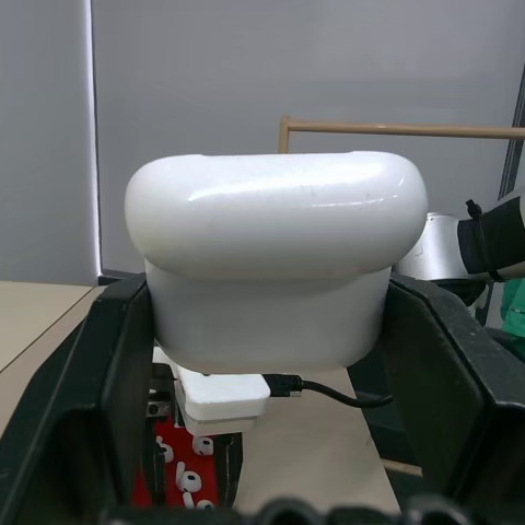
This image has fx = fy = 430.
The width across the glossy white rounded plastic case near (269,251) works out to 47 mm.
